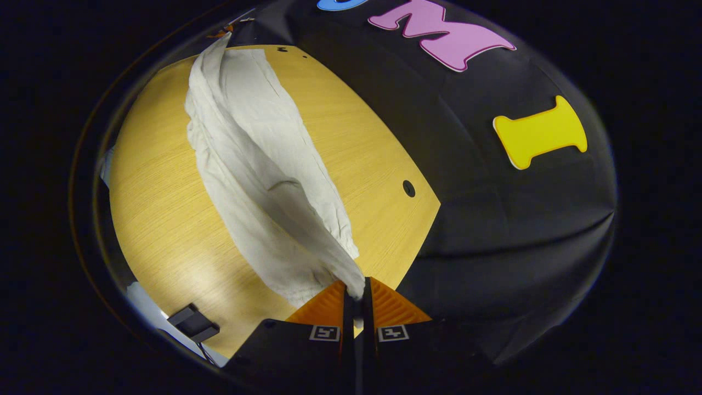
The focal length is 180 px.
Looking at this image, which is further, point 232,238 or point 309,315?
point 232,238

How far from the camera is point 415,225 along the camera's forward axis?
44.0 centimetres

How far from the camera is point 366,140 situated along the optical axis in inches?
18.13

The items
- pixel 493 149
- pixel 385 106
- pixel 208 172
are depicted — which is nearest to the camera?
pixel 208 172

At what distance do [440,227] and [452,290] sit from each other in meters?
0.27

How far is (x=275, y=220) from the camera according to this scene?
0.715ft

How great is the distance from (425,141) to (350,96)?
0.32 m

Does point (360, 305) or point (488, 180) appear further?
point (488, 180)

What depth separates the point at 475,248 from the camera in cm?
48.5

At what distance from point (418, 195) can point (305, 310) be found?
0.48 m

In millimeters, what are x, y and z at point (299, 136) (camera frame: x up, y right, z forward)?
(146, -102, 312)

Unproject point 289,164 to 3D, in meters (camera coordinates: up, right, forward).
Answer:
(0.071, -0.106, 0.278)

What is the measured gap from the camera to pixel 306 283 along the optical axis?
20.7cm

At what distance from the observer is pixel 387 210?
39.6cm

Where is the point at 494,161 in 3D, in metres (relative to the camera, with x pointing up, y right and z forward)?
(0.128, 0.391, 0.356)

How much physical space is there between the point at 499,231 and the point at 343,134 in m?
0.59

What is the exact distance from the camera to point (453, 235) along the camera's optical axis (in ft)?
1.80

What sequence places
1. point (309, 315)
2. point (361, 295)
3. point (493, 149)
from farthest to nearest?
point (493, 149) → point (361, 295) → point (309, 315)

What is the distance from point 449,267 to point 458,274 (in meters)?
0.05

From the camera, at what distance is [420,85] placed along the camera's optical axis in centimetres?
36.1

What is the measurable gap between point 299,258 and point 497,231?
1.932ft

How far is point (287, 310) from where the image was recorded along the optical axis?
194mm

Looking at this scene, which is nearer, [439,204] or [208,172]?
[208,172]
